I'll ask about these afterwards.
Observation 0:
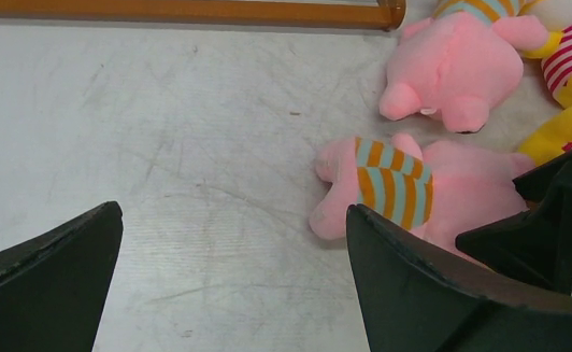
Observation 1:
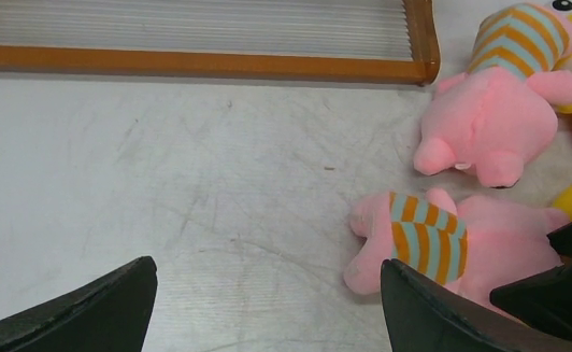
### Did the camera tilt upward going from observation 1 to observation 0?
no

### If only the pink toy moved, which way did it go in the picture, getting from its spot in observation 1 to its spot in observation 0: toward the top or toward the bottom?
toward the top

